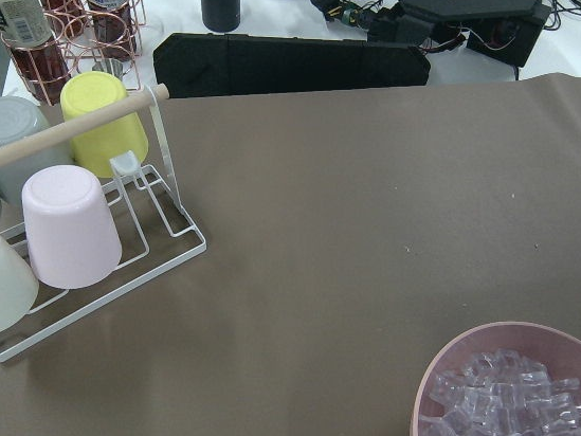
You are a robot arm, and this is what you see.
Question: Is the spot at (338, 72) or is the spot at (211, 265) the farther one from the camera?
Answer: The spot at (338, 72).

Question: Next, the distance between the spot at (338, 72) and the spot at (219, 342).
Answer: 42.5 cm.

Question: Is distance camera to the spot at (284, 48) smaller than 40 cm?
Answer: Nope.

Question: Taking 90 cm as the threshold, is the spot at (58, 187) beyond it from the camera?
Answer: Nope.

Question: what is distance of the spot at (344, 266) to the camera
Answer: 53.9 cm.

